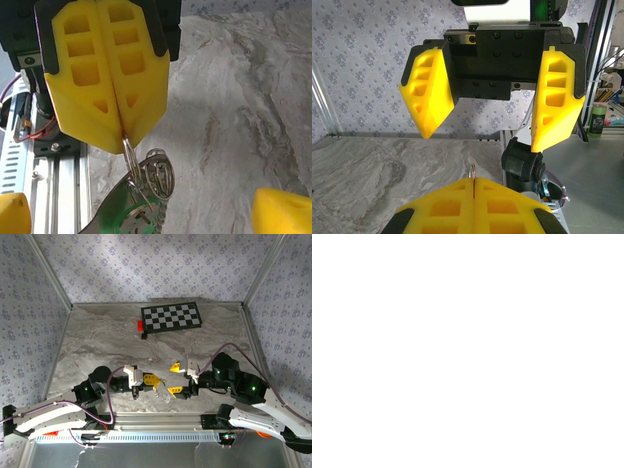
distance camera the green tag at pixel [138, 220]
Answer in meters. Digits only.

0.125

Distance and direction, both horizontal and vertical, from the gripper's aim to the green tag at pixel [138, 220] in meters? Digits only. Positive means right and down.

(-0.001, 0.029)

